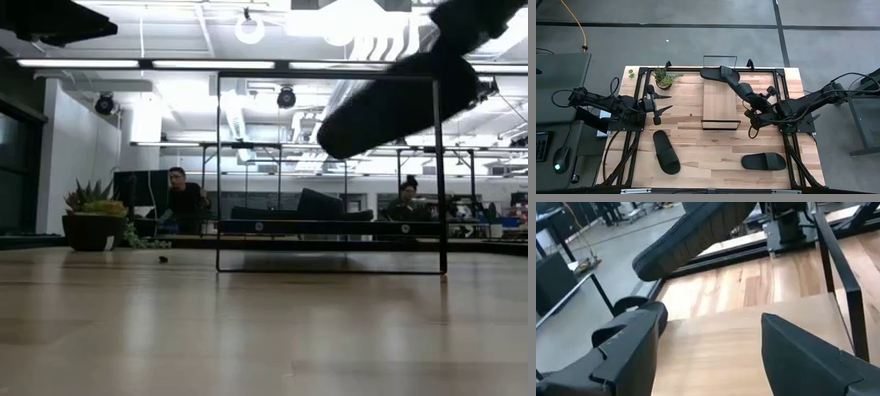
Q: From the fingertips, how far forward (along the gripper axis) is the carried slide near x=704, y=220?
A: The axial distance from the jaws to the carried slide near x=704, y=220 is 333 mm.
